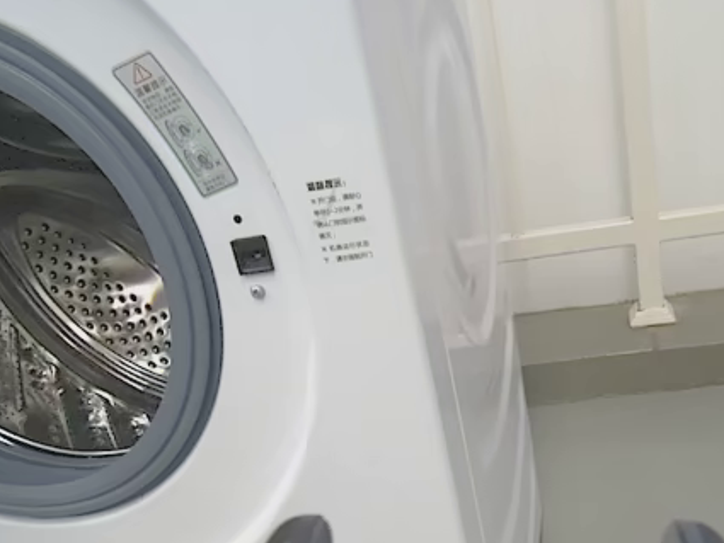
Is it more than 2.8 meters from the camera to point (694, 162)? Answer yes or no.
no
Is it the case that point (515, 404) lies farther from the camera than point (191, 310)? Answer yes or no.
yes
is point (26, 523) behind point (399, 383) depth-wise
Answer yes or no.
yes
